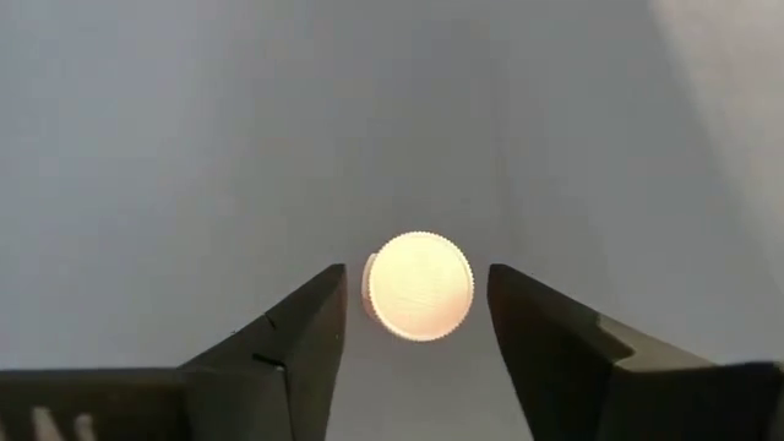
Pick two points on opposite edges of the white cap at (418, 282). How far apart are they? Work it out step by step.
Actual size ≈ 2.5 cm
Edges: (418, 232), (418, 341)
Apparent size = 341 − 232 = 109 px
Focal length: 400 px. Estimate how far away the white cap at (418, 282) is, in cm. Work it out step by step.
Distance = focal length × actual size / apparent size = 400 × 2.5 / 109 = 9.2 cm
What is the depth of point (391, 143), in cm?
17.0
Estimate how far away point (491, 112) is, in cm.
18.0
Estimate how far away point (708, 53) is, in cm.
20.5
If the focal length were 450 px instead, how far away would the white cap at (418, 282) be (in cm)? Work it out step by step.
Distance = focal length × actual size / apparent size = 450 × 2.5 / 109 = 10.3 cm
